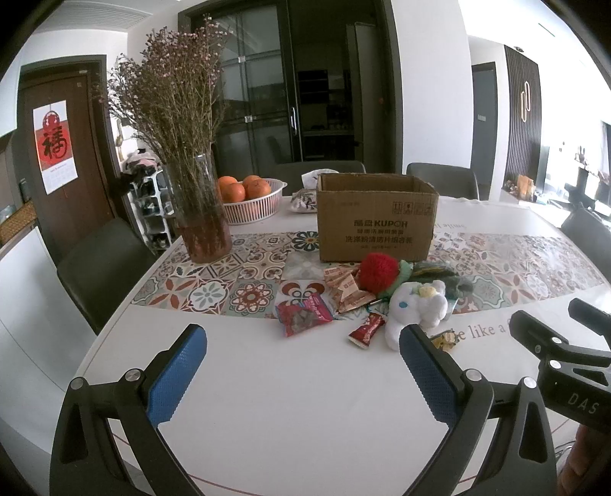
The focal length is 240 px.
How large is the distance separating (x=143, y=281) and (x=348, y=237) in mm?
500

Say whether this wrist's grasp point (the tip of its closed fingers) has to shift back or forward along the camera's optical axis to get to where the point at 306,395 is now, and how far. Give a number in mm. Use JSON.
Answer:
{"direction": "forward", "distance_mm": 130}

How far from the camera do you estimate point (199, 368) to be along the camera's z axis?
29.6cm

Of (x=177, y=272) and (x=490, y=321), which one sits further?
(x=177, y=272)

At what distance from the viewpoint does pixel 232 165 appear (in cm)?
173.8

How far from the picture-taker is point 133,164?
4.620ft

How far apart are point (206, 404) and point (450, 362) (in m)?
0.299

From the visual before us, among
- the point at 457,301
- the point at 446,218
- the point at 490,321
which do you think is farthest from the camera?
the point at 446,218

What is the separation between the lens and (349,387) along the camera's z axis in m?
0.263

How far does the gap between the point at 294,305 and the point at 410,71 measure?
66.92 inches

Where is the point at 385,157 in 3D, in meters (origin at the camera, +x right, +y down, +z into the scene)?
(0.662, -0.817, 1.680)

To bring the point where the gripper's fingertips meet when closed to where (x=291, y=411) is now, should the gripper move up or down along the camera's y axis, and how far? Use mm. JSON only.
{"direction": "down", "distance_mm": 151}

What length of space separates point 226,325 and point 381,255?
0.935 feet

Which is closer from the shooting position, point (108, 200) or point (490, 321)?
point (490, 321)

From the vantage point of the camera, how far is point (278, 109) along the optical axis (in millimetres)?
1455

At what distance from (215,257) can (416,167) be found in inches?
32.52

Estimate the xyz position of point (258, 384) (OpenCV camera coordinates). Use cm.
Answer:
(-5.8, 16.6, 27.8)

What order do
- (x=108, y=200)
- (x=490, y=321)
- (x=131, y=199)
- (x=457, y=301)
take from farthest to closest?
1. (x=131, y=199)
2. (x=108, y=200)
3. (x=457, y=301)
4. (x=490, y=321)

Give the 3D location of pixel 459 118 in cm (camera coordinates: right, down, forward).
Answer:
(114.8, -103.4, 120.1)

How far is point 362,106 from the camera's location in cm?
147.7

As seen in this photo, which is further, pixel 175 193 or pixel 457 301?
pixel 175 193

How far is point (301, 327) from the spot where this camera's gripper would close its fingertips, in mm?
224

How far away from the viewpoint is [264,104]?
4.732 feet

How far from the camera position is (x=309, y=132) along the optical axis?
5.321 feet

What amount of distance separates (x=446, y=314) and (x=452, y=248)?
0.840 feet

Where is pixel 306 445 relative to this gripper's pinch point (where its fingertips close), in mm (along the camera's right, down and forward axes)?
(5, 176, 74)

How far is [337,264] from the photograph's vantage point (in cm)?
48.4
